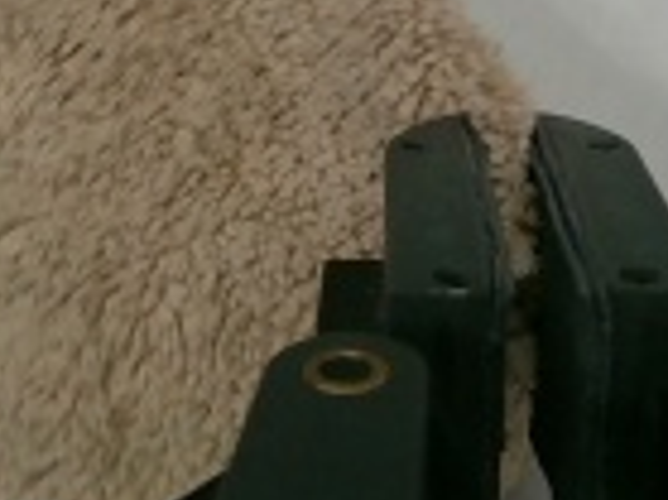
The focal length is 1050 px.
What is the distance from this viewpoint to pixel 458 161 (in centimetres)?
9.6

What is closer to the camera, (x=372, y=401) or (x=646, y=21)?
(x=372, y=401)

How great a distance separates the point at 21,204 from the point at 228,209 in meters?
0.031

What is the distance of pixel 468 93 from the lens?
0.109 metres

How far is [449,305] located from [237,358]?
32 millimetres

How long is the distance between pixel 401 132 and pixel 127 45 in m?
0.049

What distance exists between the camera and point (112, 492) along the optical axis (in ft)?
0.328

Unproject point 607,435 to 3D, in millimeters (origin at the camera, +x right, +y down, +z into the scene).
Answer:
(20, 13, 76)

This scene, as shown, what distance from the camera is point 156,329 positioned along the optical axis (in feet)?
0.356

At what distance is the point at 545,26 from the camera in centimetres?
15.0

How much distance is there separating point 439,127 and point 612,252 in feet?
0.098

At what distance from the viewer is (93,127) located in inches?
5.28

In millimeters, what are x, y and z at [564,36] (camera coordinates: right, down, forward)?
(34, -31, 149)

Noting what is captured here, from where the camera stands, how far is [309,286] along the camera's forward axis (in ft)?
0.345

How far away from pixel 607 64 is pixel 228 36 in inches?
2.12

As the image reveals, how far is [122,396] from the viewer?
105 millimetres

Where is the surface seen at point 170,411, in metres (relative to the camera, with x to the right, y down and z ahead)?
(-0.015, 0.015, 0.102)

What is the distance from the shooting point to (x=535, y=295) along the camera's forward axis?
9.1 cm
